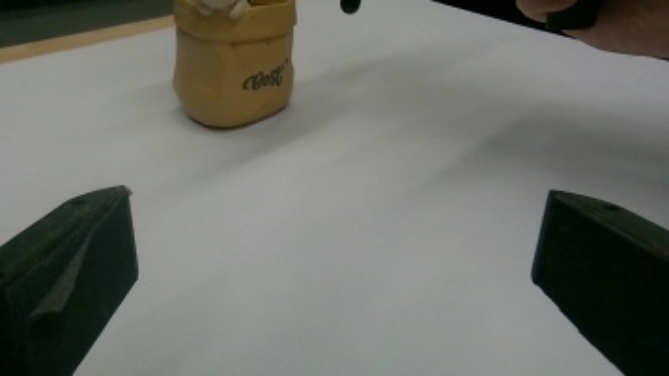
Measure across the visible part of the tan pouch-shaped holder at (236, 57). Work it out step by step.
Actual size ≈ 7.4 cm
Edges: (176, 43), (292, 43)
Size in pixels = 292 - 176 = 116 px
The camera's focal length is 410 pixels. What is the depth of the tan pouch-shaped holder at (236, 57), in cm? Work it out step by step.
Depth = focal length × actual size / size in pixels = 410 × 7.4 / 116 = 26.2 cm
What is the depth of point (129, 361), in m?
0.15
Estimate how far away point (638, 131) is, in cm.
30.0
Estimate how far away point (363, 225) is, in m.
0.21
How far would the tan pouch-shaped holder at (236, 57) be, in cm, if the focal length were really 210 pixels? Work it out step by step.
Depth = focal length × actual size / size in pixels = 210 × 7.4 / 116 = 13.4 cm
